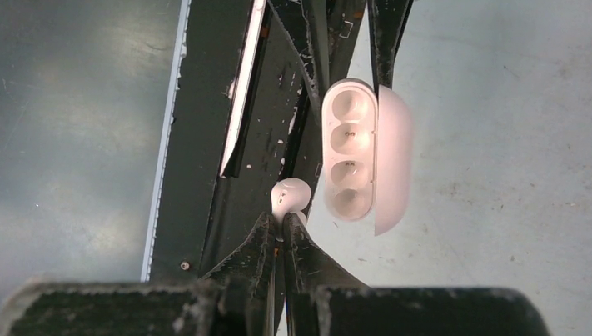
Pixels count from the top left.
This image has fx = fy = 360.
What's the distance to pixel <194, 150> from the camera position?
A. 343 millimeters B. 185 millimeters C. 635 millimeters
A. 343 millimeters
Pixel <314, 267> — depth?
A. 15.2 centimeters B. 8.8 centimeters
B. 8.8 centimeters
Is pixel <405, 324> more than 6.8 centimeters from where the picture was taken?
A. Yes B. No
B. No
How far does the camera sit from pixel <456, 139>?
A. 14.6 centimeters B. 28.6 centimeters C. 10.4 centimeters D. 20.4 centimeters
B. 28.6 centimeters
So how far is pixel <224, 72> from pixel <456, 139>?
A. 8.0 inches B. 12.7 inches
A. 8.0 inches
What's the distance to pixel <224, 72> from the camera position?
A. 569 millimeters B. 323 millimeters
B. 323 millimeters
